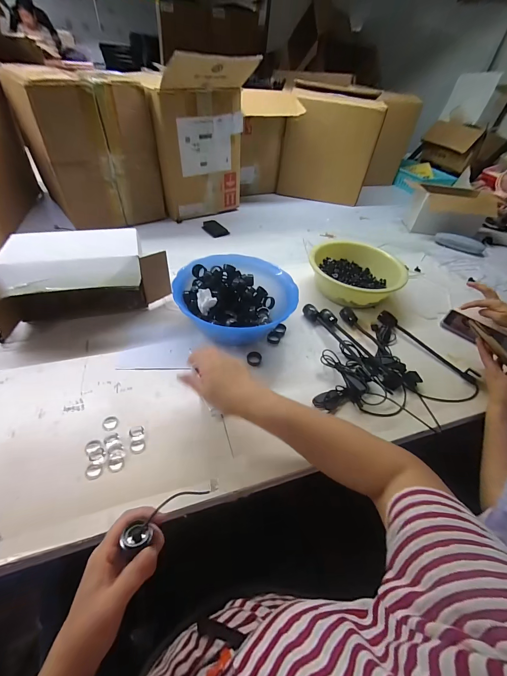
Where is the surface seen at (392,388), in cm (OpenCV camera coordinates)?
(25.8, 9.4, 53.2)

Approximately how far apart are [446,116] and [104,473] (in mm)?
2157

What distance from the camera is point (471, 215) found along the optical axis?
1088 millimetres

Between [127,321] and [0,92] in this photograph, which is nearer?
[127,321]

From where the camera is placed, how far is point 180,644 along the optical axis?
0.338 metres

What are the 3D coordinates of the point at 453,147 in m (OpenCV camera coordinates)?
(1.028, -0.980, 1.467)

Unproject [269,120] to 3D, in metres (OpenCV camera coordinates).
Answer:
(0.058, -0.787, 1.034)

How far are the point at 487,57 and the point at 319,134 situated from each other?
1221mm

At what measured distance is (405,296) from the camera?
70.8cm

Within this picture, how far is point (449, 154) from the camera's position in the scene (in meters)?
1.489

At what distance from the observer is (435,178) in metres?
1.431

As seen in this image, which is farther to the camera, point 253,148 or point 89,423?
point 253,148

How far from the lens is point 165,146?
829 millimetres

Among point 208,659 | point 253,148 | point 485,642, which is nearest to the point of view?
point 485,642

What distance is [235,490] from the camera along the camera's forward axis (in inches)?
15.57

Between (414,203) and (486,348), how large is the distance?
0.765 metres

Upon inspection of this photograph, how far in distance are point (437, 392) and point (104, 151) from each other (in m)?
0.985

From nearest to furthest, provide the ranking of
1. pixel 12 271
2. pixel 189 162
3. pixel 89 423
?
pixel 89 423
pixel 12 271
pixel 189 162

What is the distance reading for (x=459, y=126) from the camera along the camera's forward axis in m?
1.454

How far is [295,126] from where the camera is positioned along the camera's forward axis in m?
1.132

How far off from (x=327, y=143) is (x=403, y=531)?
51.67 inches

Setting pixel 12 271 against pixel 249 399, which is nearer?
pixel 249 399

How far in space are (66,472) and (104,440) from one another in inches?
2.27
